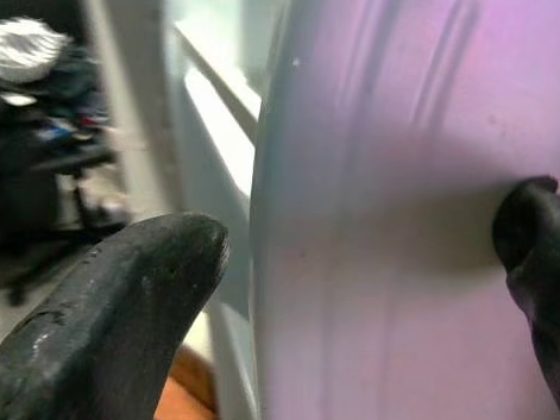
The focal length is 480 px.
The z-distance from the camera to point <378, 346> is 4 inches.
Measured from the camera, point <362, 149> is 3 inches away.
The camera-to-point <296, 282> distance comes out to 4 inches.
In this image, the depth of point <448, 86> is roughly 3 inches.
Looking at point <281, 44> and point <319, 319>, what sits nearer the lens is point <281, 44>.
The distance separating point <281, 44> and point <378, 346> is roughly 3 inches.
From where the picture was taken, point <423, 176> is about 4 inches away.
